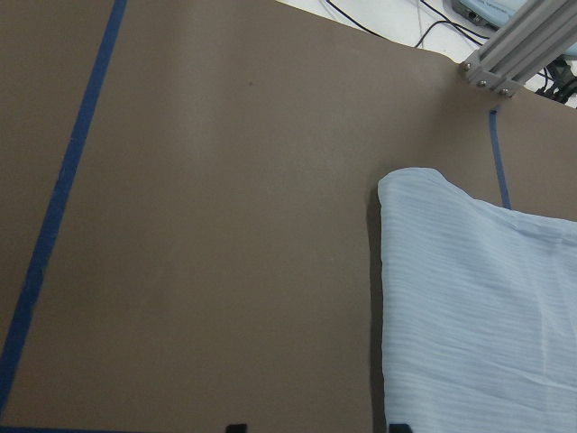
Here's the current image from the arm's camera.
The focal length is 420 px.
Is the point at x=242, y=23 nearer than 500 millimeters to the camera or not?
yes
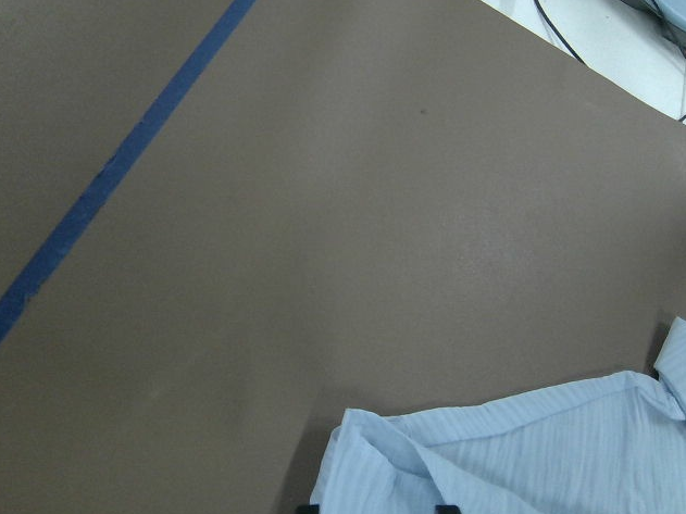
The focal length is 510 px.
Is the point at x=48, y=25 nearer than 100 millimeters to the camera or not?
no
